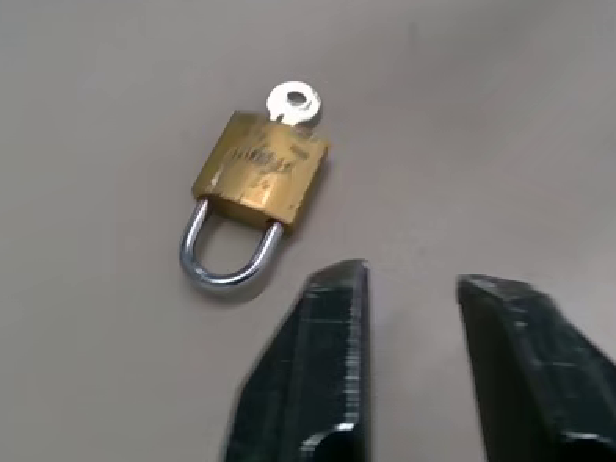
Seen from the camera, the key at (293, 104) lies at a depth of 15cm.
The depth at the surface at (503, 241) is 13cm.
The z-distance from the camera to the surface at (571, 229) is 13cm.
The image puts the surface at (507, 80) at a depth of 15cm.
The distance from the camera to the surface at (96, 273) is 13cm.
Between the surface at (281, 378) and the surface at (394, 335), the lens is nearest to the surface at (281, 378).
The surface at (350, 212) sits 14cm from the camera.
